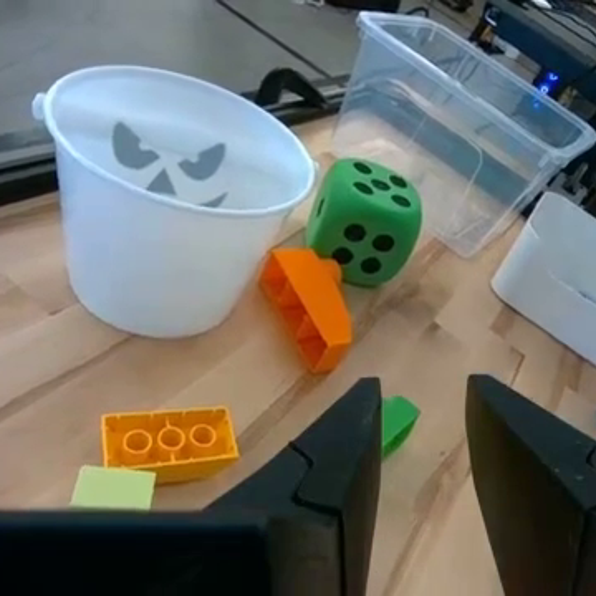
In the end effector frame, what up/down move lines me up with the pale green block at column 111, row 487 (millimetres)?
Answer: 103 mm down
Is the pale green block at column 111, row 487 positioned to the left or right of the gripper in this frame?
Answer: Left
The orange block at column 298, row 275: left or right of the hand?
Answer: Left
Check the distance from my fingertips to the green die at column 365, row 221. Report lengths in millimetres.
Answer: About 322 mm
How much reach is still needed along the approach axis to get level with the pale green block at column 111, row 487 (millimetres)?
Answer: About 98 mm
